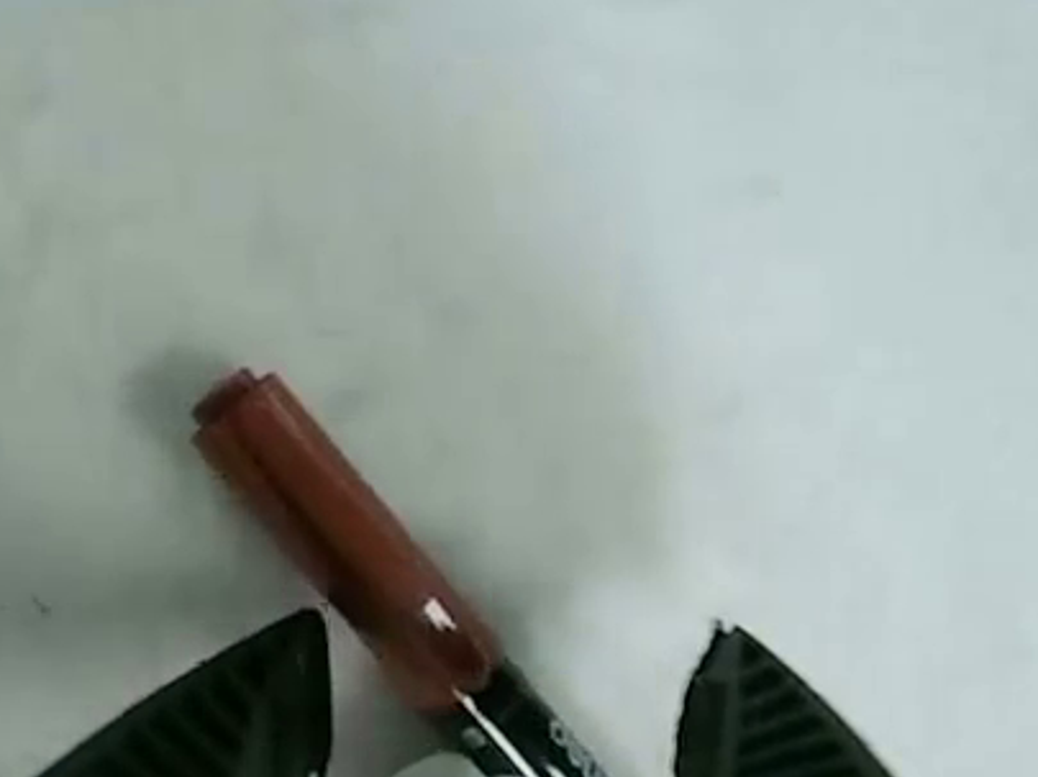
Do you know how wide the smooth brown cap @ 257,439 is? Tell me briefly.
Somewhere near 1.3 centimeters.
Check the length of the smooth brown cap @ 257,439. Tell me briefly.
4.8 centimeters end to end.
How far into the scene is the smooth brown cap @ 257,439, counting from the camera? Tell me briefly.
Its depth is about 13.4 centimeters.
